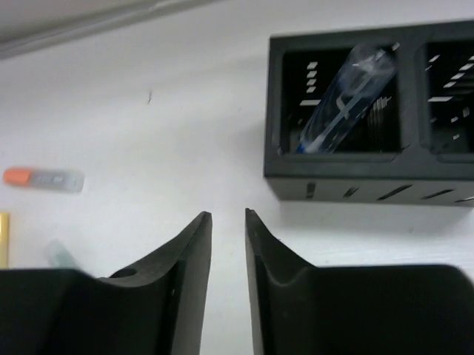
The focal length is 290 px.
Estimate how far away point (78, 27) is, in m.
0.439
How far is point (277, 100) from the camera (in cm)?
20.2
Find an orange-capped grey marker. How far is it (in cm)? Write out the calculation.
Location: (45, 180)
Endpoints: (42, 189), (44, 169)
Span in the image = sqrt((44 - 42)^2 + (189 - 169)^2) = 20 px
Physical span ≈ 2.7 cm
Depth = focal length * physical span / span in the image = 290 * 2.7 / 20 = 39.1 cm
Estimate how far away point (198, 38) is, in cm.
38.3
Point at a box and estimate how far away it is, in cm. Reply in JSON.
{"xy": [371, 180], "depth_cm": 18.3}
